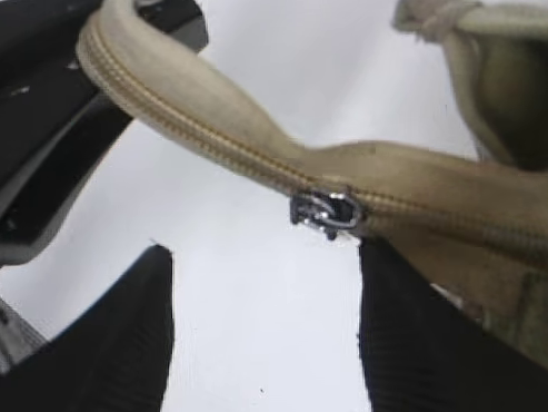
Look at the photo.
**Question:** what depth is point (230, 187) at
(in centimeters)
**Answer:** 35.6 cm

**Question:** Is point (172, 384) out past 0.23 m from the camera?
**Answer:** yes

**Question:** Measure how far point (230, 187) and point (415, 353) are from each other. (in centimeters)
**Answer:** 27.9 cm

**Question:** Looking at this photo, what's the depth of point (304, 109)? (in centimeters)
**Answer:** 33.2 cm

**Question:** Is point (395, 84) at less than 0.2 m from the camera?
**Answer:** no

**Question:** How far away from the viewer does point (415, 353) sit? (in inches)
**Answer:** 3.3 in

